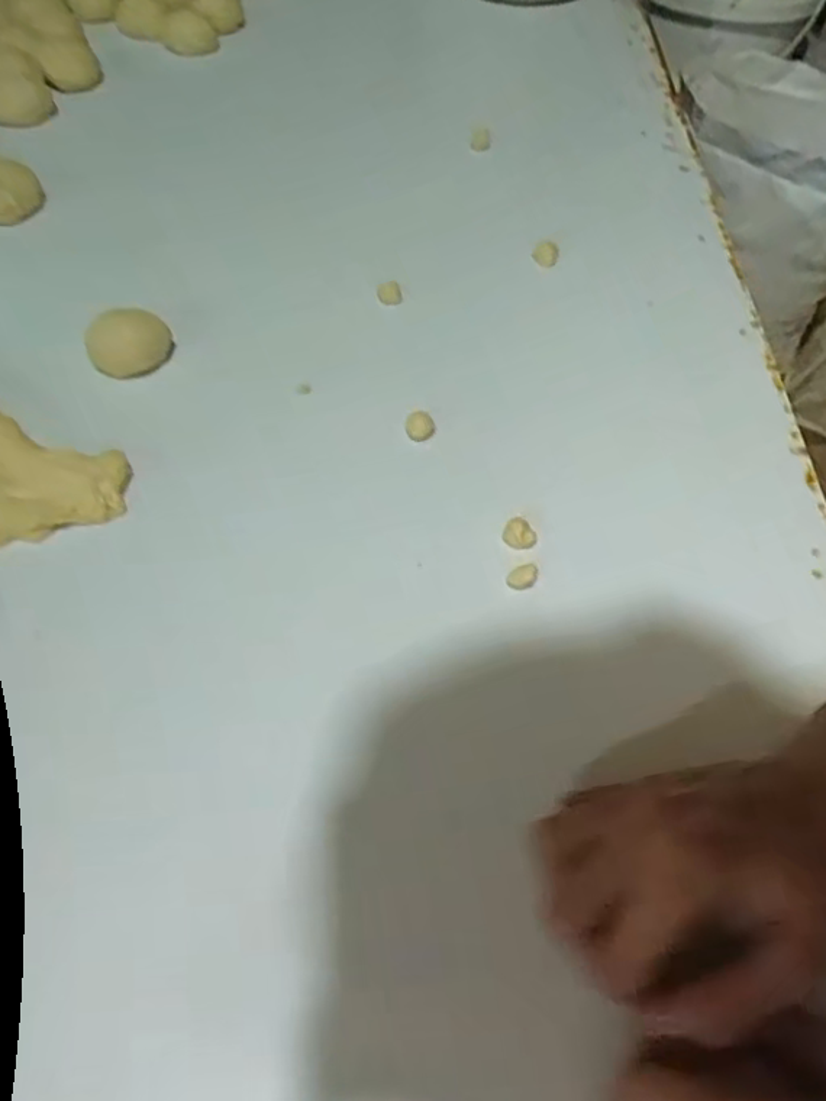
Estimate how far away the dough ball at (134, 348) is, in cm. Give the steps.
Edge pixels: (84, 345), (174, 345)
True span ≈ 5.7 cm
Apparent span = 174 - 84 = 90 px
Focal length ≈ 850 px
Depth = focal length × true span / apparent span = 850 × 5.7 / 90 = 53.8 cm
